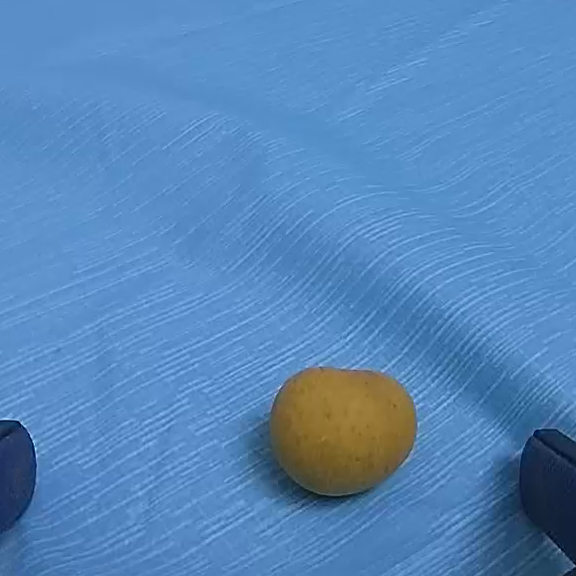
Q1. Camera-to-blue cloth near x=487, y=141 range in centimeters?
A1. It's roughly 22.9 cm from the lens.

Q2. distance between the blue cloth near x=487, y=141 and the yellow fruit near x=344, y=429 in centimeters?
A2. Looks like 13.2 cm.

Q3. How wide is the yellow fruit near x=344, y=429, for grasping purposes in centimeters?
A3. Somewhere near 2.7 cm.

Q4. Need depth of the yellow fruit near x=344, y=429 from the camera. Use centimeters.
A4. Maybe 13.0 cm.

